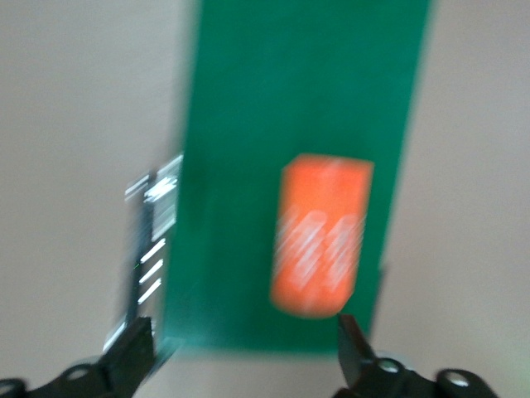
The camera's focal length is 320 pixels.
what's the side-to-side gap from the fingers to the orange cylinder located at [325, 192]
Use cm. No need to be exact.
The sideways correction needed to align the end effector with the orange cylinder is 5 cm to the right.
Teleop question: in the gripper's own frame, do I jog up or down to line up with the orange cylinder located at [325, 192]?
To aim directly at the orange cylinder located at [325, 192], the end effector must shift, in its own frame, up.
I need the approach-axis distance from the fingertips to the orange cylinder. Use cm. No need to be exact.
Along the tool axis, the orange cylinder sits beyond the tool tip by 4 cm.
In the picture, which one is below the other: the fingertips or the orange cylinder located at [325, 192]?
The fingertips appear below the orange cylinder located at [325, 192] in the picture.
